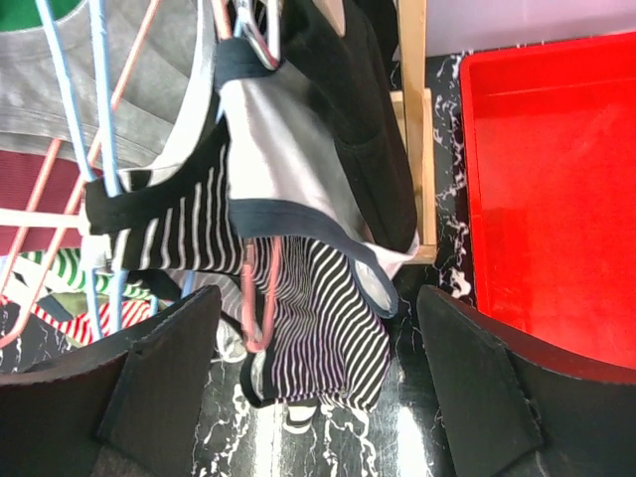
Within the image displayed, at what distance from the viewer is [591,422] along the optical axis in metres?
0.054

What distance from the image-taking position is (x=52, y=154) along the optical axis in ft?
0.821

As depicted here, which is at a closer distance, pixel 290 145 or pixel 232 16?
pixel 232 16

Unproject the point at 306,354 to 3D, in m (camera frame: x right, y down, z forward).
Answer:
(-0.014, 0.104, 0.364)

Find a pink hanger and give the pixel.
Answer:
[256,309]

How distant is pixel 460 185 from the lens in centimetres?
54.9

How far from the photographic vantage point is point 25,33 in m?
0.218

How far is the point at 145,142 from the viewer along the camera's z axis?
0.978 feet

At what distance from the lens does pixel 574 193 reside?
51.4cm

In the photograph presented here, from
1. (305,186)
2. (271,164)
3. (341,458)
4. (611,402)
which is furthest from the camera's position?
(341,458)

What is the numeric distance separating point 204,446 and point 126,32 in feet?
1.729

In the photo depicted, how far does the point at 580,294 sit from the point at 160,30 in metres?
0.544

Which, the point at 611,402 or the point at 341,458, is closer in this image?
the point at 611,402

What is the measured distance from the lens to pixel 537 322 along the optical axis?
1.615 feet

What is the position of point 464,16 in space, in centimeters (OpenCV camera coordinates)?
(20.2, -32.0, 54.5)

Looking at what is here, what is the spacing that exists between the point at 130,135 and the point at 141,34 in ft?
0.231

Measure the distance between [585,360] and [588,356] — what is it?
495 millimetres

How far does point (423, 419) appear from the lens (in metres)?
0.498
